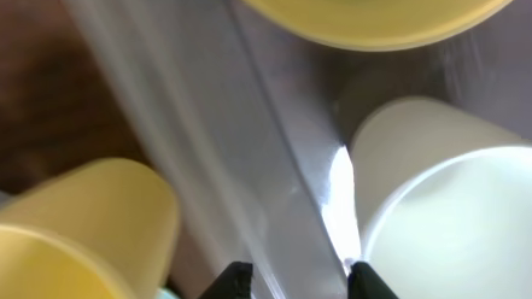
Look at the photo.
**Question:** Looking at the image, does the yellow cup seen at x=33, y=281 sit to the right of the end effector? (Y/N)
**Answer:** N

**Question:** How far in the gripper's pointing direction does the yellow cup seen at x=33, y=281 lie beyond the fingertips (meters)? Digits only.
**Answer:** 0.052

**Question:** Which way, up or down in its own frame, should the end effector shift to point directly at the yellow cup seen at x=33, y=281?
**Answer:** down

